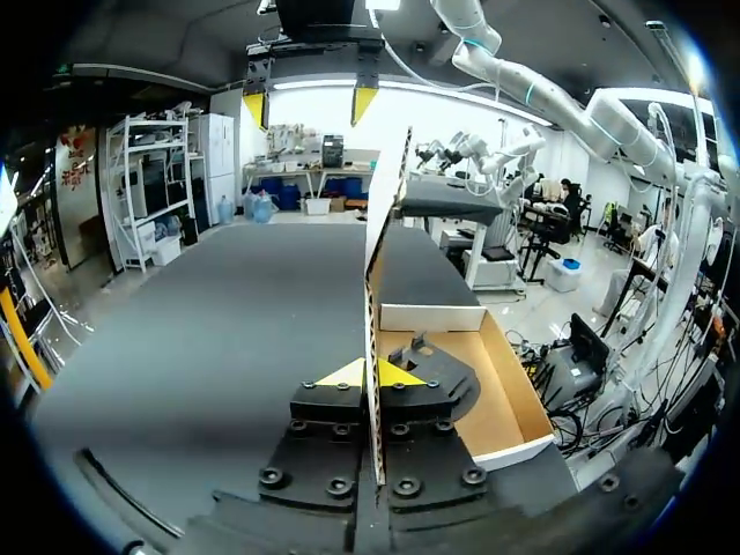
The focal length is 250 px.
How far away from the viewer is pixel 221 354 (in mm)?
242

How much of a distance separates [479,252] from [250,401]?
1.616 metres

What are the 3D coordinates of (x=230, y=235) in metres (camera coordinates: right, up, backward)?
(-0.425, 0.109, -0.644)

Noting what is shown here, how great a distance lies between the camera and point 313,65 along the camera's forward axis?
3.226 meters

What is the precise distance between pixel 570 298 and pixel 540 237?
749mm

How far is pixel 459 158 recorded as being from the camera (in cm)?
134.4

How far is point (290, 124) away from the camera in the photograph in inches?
163.34

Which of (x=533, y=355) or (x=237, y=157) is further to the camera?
(x=237, y=157)

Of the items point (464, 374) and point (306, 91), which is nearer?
point (464, 374)

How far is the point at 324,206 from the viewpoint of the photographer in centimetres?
398.8

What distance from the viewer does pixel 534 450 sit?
107 mm

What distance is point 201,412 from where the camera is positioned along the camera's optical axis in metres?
0.166

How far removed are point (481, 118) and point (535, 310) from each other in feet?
14.404

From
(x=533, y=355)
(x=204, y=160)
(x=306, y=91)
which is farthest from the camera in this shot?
(x=306, y=91)

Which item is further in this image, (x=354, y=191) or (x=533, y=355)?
(x=354, y=191)

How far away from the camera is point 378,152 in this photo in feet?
14.417

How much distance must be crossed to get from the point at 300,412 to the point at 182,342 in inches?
11.46

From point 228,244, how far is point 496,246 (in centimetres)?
197.6

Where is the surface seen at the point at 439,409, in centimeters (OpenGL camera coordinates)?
(2.3, -4.8, -7.2)

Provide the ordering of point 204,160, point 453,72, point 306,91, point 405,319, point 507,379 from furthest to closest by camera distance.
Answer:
point 306,91 → point 453,72 → point 204,160 → point 405,319 → point 507,379

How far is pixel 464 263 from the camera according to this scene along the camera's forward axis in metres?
1.895

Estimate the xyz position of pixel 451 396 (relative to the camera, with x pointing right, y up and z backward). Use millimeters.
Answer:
(73, -114, -195)

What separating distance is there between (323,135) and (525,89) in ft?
15.431
